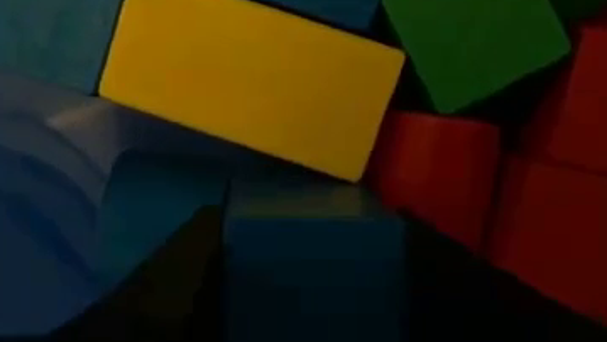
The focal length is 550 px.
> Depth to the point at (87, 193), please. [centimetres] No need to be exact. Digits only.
15
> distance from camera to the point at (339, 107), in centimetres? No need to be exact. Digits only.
11
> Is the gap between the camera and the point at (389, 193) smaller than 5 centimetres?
no
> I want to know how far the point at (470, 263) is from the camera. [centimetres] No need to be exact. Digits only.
8
